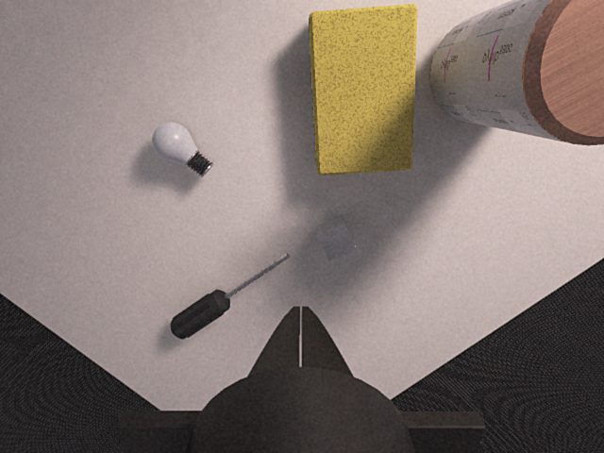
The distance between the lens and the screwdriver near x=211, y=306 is 295mm.
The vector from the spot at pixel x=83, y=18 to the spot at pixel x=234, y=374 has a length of 299mm.
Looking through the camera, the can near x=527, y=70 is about 142mm away.
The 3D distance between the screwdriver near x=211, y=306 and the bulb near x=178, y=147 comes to 125mm.
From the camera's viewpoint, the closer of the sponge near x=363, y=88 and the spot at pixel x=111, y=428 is the sponge near x=363, y=88.
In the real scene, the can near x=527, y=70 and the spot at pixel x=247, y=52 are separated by 171mm, point to point.
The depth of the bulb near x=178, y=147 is 248mm.
